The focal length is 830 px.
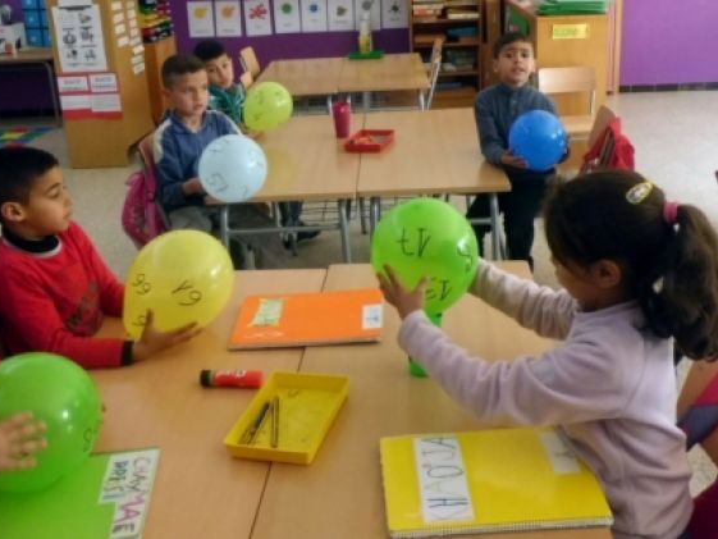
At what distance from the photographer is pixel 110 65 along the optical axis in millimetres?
5697

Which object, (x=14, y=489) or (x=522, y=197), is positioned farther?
(x=522, y=197)

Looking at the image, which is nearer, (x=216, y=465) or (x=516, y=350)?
(x=216, y=465)

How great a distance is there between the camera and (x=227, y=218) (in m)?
3.01

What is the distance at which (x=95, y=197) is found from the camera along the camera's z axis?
5.21 metres

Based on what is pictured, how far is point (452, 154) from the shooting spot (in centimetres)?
324

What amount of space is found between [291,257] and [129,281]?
2227mm

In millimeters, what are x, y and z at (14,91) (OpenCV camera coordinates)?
(-3276, -1694, 7724)

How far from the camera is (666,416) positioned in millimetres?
1278

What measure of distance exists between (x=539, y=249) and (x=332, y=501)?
2973mm

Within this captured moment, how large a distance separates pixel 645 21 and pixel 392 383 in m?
6.67

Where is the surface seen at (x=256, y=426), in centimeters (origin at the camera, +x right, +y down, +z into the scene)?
(-17, 27, 139)

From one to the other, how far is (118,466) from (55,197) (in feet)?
2.45

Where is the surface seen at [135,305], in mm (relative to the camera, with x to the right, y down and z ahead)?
(-460, 74, 1679)

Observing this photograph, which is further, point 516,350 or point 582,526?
point 516,350

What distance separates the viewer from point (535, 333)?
167cm

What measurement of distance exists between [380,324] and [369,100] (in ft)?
12.1

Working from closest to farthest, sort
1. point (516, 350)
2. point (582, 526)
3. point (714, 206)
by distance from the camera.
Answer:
point (582, 526) < point (516, 350) < point (714, 206)

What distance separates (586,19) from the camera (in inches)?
194

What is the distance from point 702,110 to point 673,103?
0.37m

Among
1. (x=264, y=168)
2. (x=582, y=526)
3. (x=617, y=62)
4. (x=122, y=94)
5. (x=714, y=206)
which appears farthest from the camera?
(x=617, y=62)

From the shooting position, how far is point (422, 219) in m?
1.48

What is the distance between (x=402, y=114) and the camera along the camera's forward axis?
13.1 ft
